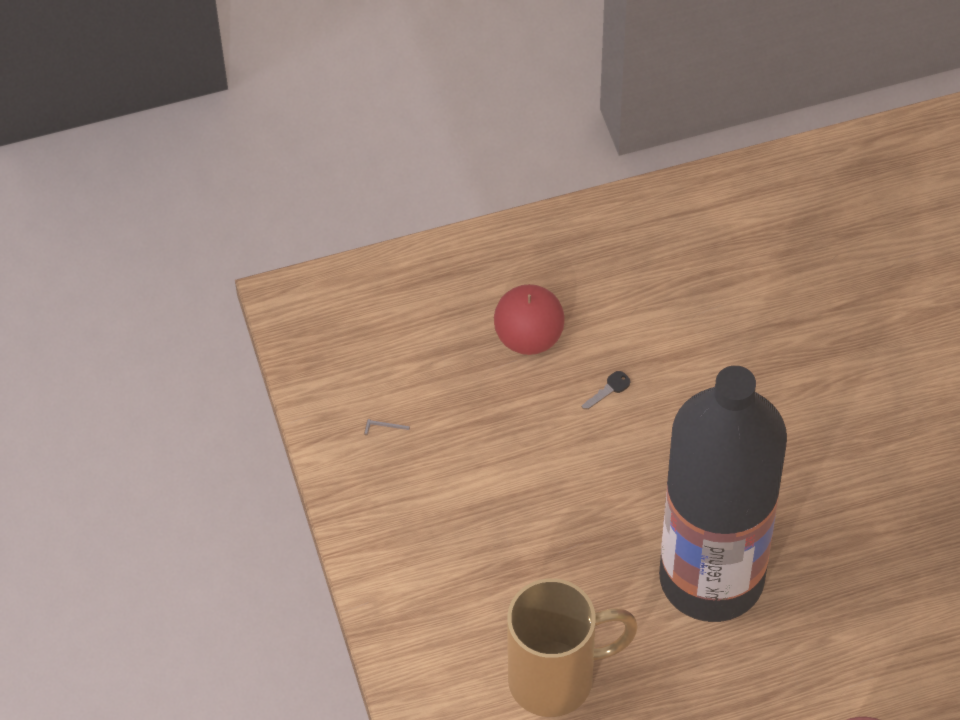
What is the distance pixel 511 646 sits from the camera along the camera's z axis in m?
2.31

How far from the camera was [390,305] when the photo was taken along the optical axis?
2581mm

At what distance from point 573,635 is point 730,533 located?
0.582 ft

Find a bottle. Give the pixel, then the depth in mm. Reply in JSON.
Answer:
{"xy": [721, 498], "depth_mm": 2237}

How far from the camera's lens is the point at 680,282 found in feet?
8.50

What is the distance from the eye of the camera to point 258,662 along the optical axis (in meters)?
3.44

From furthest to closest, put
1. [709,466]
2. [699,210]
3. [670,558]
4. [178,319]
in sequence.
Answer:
[178,319] > [699,210] > [670,558] > [709,466]

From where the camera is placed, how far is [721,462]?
2.21m

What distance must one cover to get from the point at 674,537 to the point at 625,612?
0.234ft

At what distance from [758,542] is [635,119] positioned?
149.3 centimetres

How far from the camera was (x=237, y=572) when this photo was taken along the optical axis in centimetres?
350.0

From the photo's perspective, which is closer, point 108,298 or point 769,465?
point 769,465

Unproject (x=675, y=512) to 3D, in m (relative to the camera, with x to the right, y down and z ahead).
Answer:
(0.153, 0.119, 2.301)

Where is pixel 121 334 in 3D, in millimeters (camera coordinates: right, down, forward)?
(-448, -32, 3674)

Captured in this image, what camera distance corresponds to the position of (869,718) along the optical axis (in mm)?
2230

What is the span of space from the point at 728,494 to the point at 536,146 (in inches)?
64.31

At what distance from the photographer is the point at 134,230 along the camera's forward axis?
3.75m

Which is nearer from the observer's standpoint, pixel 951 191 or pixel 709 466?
pixel 709 466
